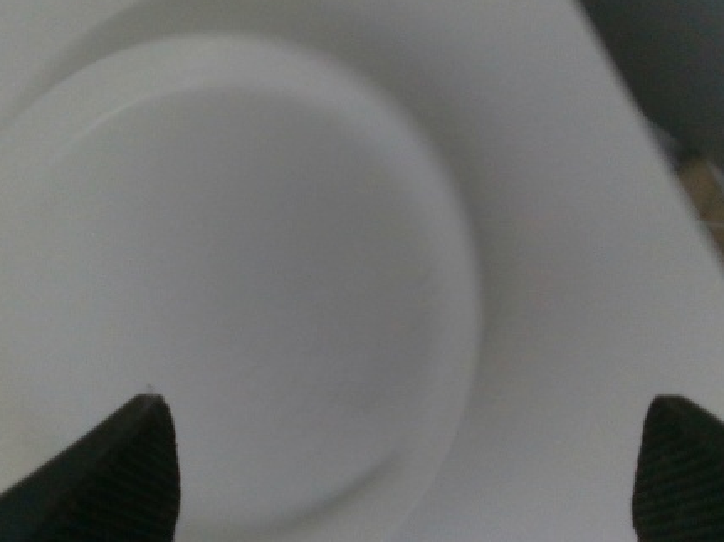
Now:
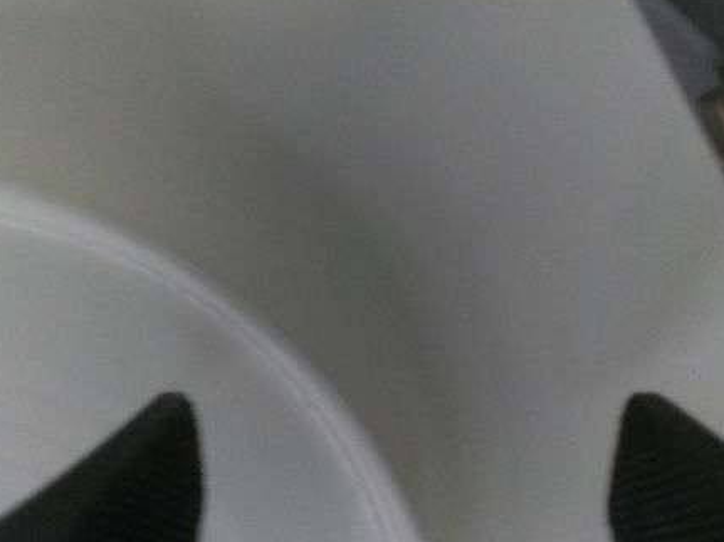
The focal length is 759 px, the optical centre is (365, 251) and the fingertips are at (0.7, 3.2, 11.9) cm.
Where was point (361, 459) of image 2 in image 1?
[449, 233]
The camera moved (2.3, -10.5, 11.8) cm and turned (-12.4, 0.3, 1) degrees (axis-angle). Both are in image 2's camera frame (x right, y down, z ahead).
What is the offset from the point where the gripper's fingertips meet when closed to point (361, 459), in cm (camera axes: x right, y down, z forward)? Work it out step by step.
In image 1: (449, 233)
Lens distortion: small
With the camera's turn undone = (449, 233) rotated by (12.4, -0.3, -1) degrees = (446, 64)
Parallax in y = 64 - 459 = -395 px
Pixels from centre = 64 - 251 = -187 px
Depth = (focal length × move down - pixels from centre × move ahead) / parallax = (759 × (-10.5) - (-187) × 11.8) / (-395) = (-7969.5 - (-2206.6)) / (-395) = -5762.9 / (-395) = 14.6 cm
Right of the camera = (x - centre x) × depth / focal length = (361 - 365) × 14.6 / 759 = -0.1 cm
Down from the camera = (y - centre y) × depth / focal length = (459 - 251) × 14.6 / 759 = 4.0 cm
From the fingertips = (right, down, depth) - fingertips = (-0.1, 4.0, 14.6) - (0.7, 3.2, 11.9) = (-0.8, 0.8, 2.7) cm
Between the fingers? no
